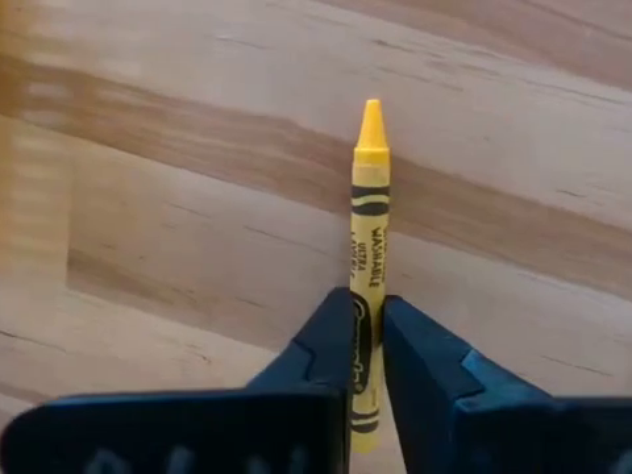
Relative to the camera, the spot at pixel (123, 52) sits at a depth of 9.5 cm.
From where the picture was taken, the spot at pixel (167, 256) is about 11.0 cm away.
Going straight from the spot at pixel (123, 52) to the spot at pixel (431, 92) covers 6.7 cm.
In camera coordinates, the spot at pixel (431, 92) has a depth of 8.8 cm.
